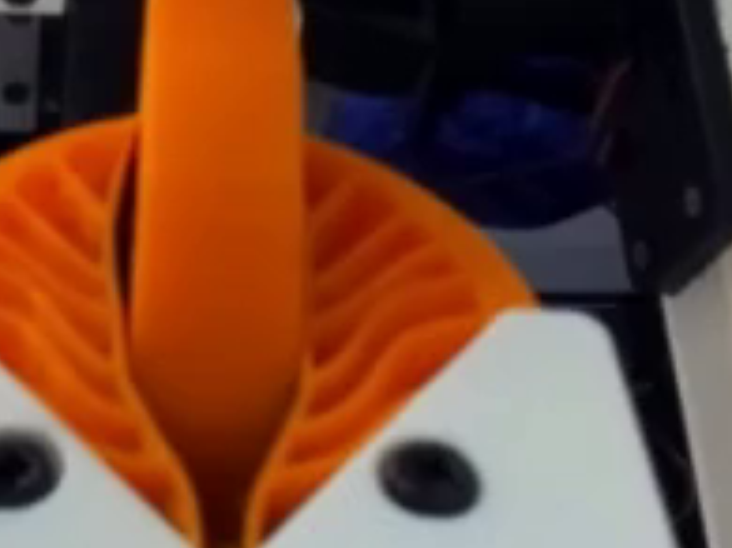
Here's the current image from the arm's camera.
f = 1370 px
point 170,328 vs point 343,9, which is further away
Point 343,9.
Checking: how far is point 230,275 from my camera right now?
129 mm.
What's the z-distance of point 384,471 from the camera?
115 mm.
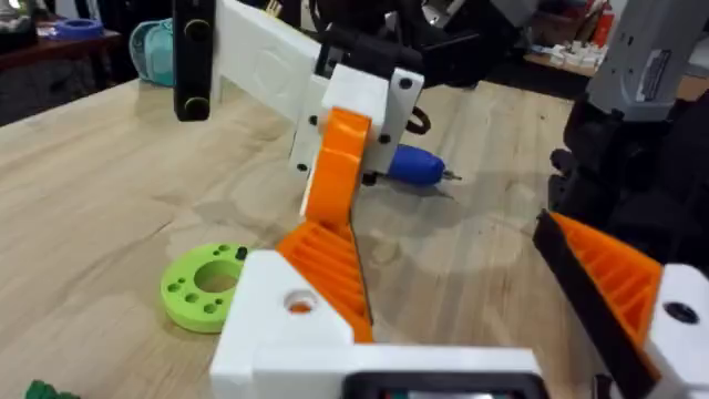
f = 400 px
point 584,353 vs point 574,186, which is further away
Point 574,186.
Checking: how far is point 173,329 from my camera right now?
314 mm.
What's the z-distance of point 669,109 from the camera?
370 mm.
